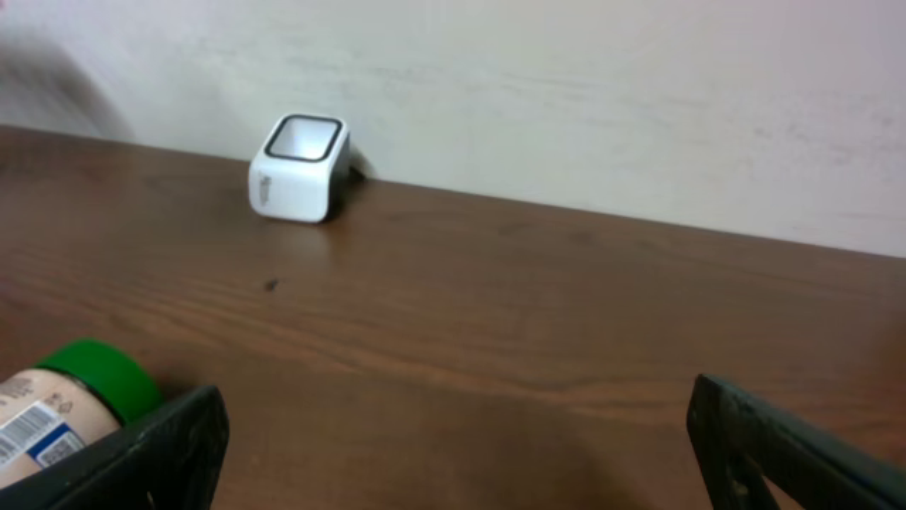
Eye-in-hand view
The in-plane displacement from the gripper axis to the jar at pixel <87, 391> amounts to 0.17 metres to the left and 0.08 metres down.
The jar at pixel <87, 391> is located 0.21 metres from the end effector's fingertips.
